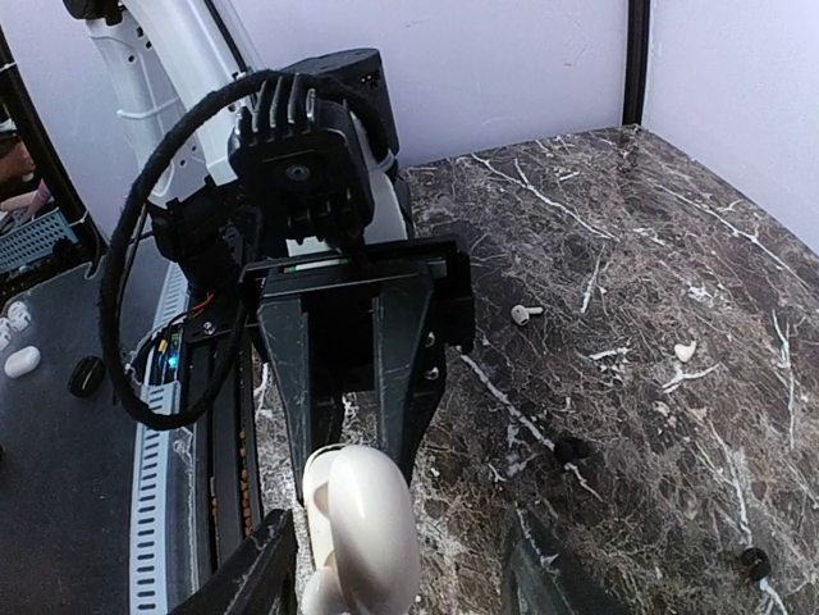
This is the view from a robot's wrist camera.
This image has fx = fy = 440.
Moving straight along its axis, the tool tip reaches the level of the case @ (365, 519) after 0.6 cm.
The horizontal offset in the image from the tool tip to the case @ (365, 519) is 0.8 cm left.
